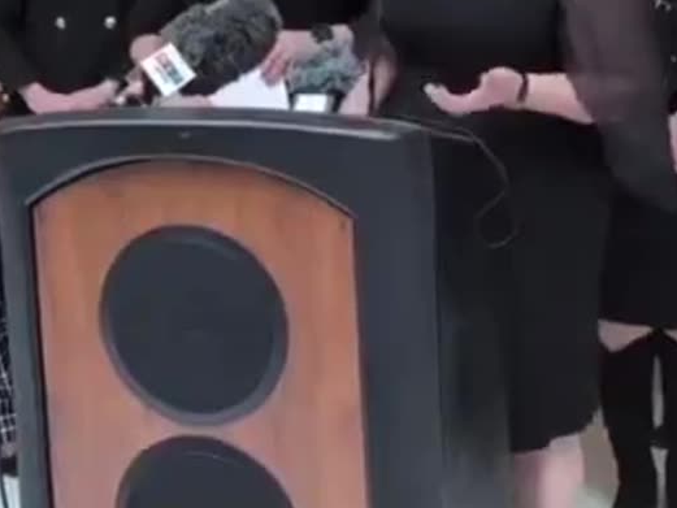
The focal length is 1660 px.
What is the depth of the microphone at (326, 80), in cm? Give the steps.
Opposite edges: (285, 76), (365, 76)
Actual size parallel to the image plane ≈ 10.7 cm
Apparent size = 365 - 285 = 80 px
Depth = focal length · actual size / apparent size = 1660 · 10.7 / 80 = 222.0 cm
